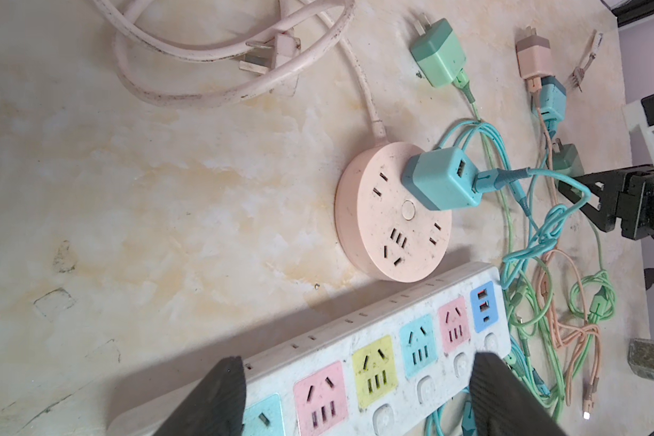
The teal cube plug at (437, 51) sits toward which compass direction, east or west, if this photo was taken with the camera level and looking north?
east
If pixel size alone were used to judge real size, would that method underestimate or overestimate the teal cube plug relative to the power strip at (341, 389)?
underestimate
Suppose another picture is butted against this photo's right edge. Is the teal cube plug nearer that shared border than the opposite edge?
yes
If depth keying removed only the more distant of the teal cube plug and the power strip, would the power strip disappear from the picture?
no
Scanning the photo from top to bottom, which of the teal cube plug or the power strip would you reach first?
the teal cube plug
